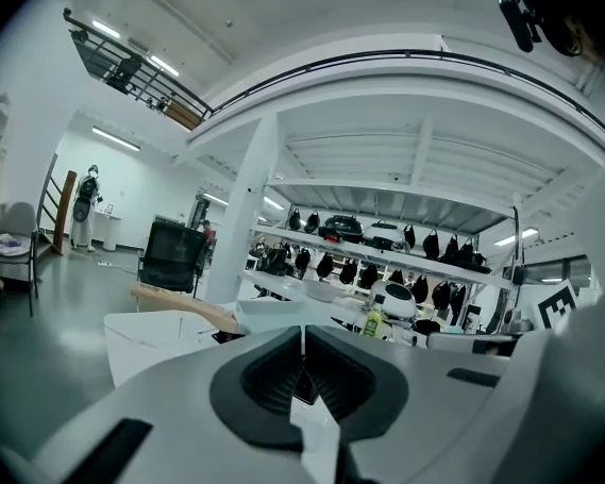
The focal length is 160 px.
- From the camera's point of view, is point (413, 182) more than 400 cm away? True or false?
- false
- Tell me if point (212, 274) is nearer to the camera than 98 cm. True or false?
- false
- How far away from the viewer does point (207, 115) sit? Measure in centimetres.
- 298.7 cm
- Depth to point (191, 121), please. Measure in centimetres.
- 269.6 cm
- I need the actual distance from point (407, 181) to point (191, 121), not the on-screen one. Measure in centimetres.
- 454.9 cm
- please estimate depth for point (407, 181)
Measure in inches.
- 93.8 in
